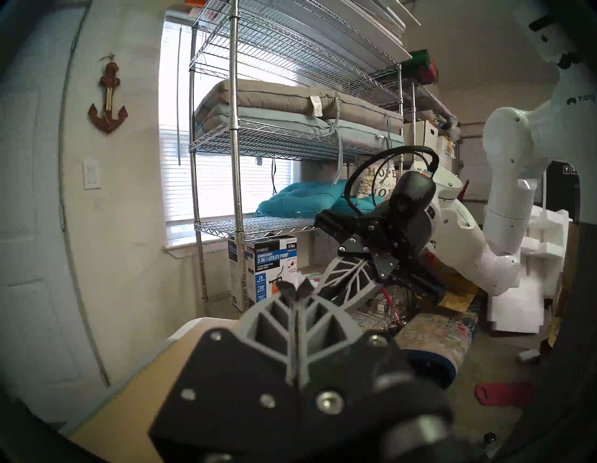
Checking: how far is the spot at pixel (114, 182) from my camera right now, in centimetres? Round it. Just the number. 86
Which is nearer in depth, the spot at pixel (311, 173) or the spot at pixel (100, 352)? spot at pixel (100, 352)
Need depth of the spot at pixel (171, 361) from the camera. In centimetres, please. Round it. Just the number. 42
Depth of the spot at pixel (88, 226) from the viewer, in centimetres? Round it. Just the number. 82
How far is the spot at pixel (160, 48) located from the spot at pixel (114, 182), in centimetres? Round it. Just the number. 66
